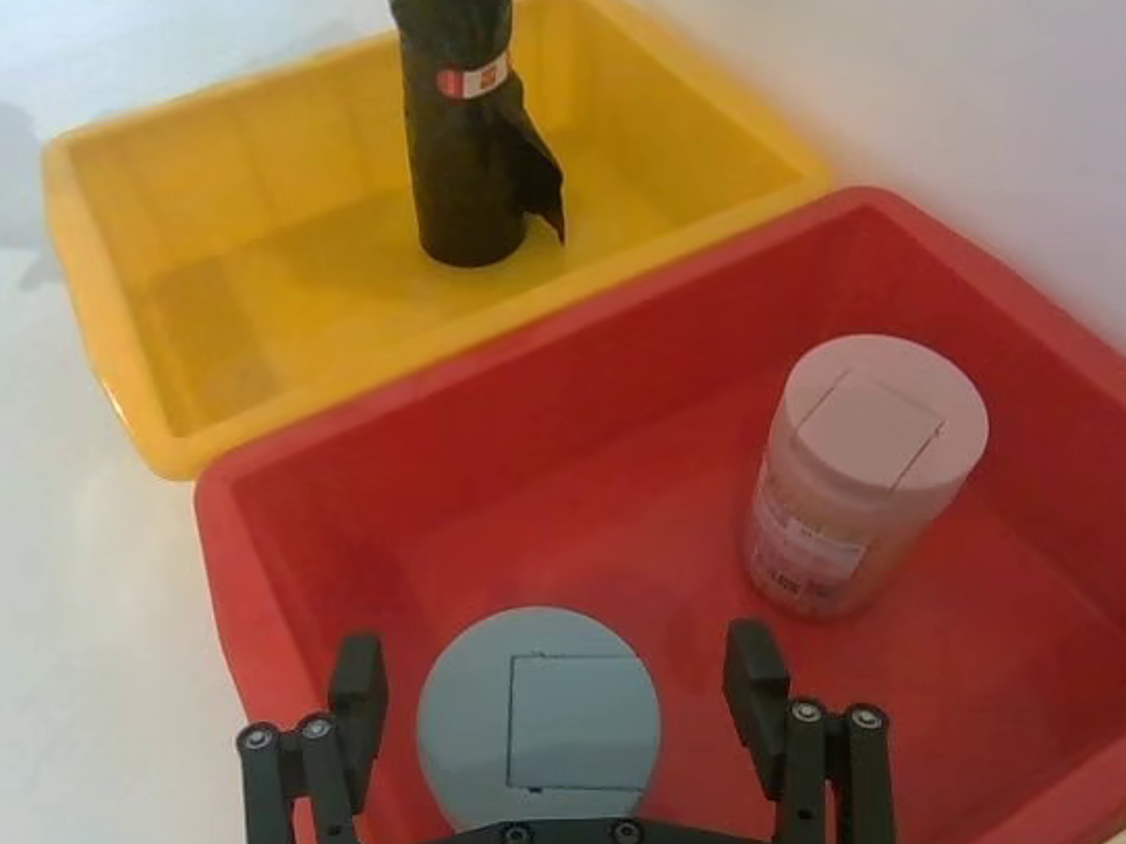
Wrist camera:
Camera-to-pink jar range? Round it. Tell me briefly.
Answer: Looks like 0.19 meters.
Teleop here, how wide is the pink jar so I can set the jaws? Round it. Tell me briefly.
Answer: I'd say 0.05 meters.
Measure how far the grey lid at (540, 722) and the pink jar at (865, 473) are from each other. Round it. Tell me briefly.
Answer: Just about 0.10 meters.
